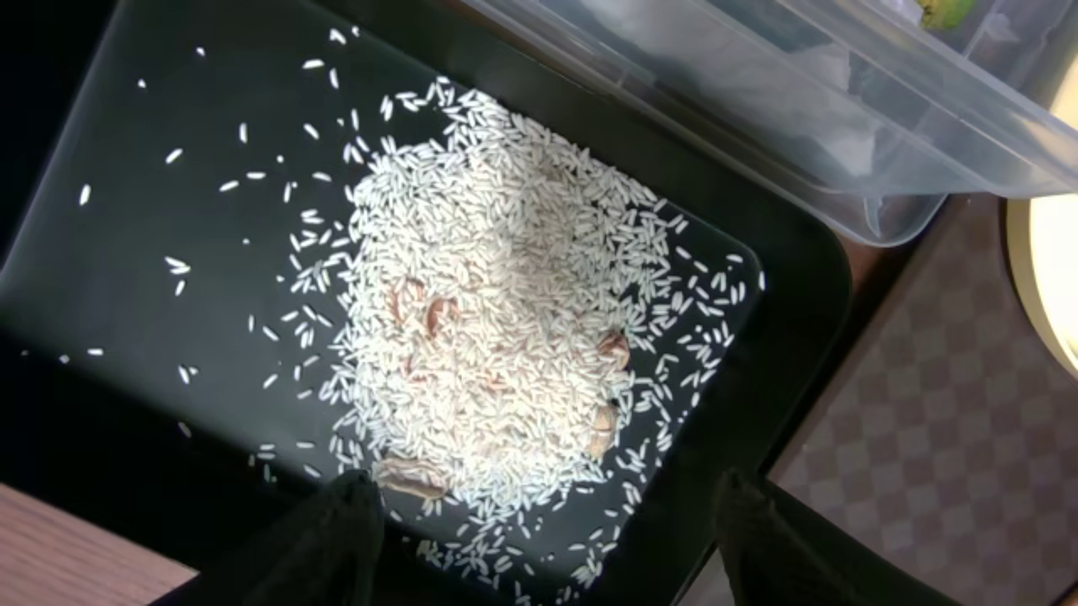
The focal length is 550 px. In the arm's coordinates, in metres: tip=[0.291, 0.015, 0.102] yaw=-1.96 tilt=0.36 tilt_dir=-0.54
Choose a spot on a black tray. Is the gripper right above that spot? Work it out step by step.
Black tray: pixel (181, 497)
Where the gripper would land: (524, 367)
Gap right in the image ≈ -0.118 m
Gap up in the image ≈ -0.043 m
Image right, in the arm's axes = (cos(yaw), sin(yaw)) = (cos(-1.96), sin(-1.96)) = (-0.379, -0.925)
Image up, in the arm's axes = (-sin(yaw), cos(yaw)) = (0.925, -0.379)
Move = gap right × image right + gap up × image up = -0.118 × (-0.379, -0.925) + (-0.043) × (0.925, -0.379) = (0.005, 0.125) m
Target = tip + move = (0.291, 0.015) + (0.005, 0.125) = (0.296, 0.140) m
Distance to move = √(0.005² + 0.125²) = 0.125 m
Lined up (within 0.02 m)? 0.125 ≥ 0.02, so no
